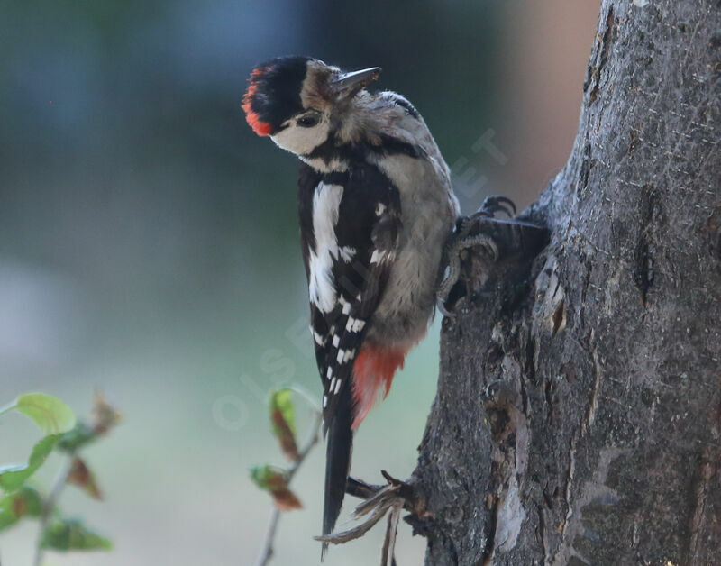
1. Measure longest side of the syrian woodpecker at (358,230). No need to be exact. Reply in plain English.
From one end to the other, the syrian woodpecker at (358,230) is roughly 21 centimetres.
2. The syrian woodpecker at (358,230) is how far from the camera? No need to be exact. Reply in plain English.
In this image, the depth of the syrian woodpecker at (358,230) is roughly 45 centimetres.
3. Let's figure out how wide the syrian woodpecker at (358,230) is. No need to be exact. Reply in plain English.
The true width of the syrian woodpecker at (358,230) is 7 centimetres.
